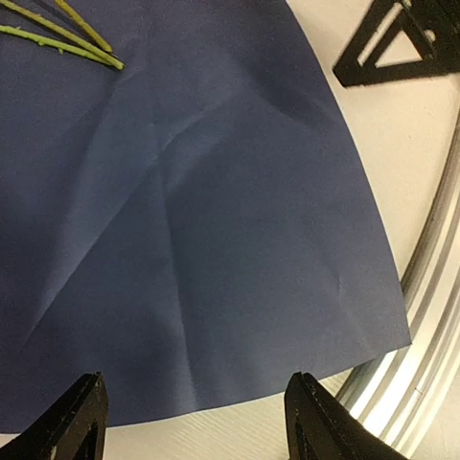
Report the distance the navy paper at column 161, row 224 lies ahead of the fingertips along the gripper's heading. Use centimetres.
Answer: 11.2 centimetres forward.
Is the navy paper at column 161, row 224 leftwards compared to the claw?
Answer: Yes
